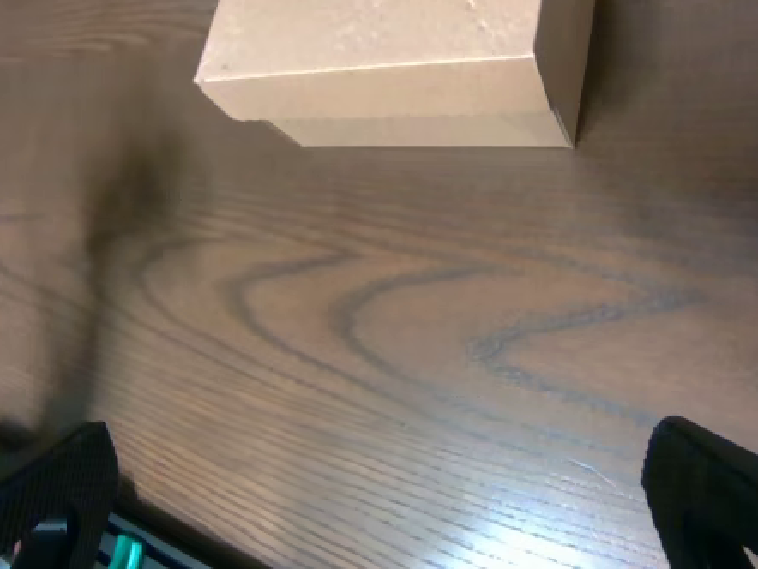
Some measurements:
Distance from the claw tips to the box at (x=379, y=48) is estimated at 21.1 cm.
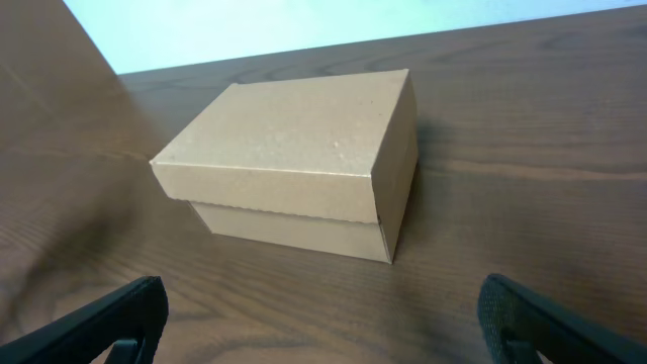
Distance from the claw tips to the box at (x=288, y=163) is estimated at 13.8 cm.
